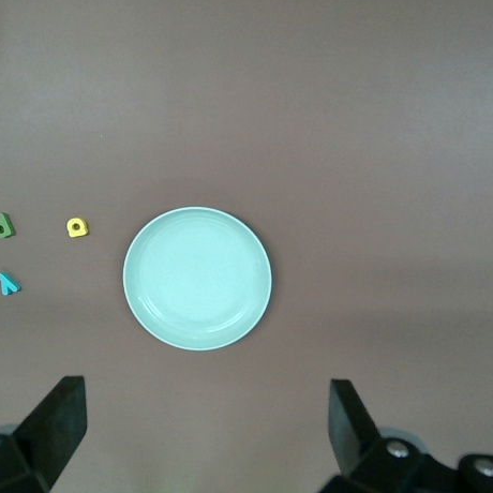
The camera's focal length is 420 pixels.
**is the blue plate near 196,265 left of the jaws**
Yep.

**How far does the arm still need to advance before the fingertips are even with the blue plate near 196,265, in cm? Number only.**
40.6

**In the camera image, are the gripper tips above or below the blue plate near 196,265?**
Below.

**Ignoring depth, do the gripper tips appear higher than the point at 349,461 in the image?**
Yep.

